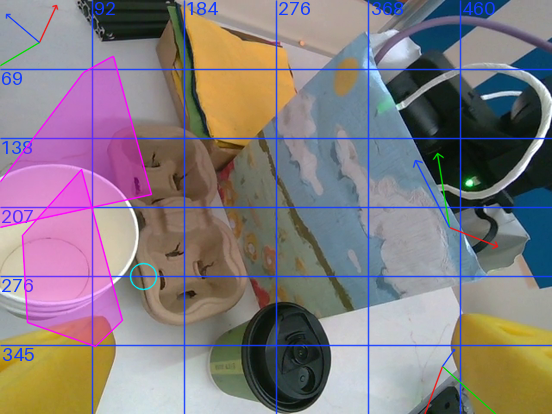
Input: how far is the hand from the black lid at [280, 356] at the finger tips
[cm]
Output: 19.9 centimetres
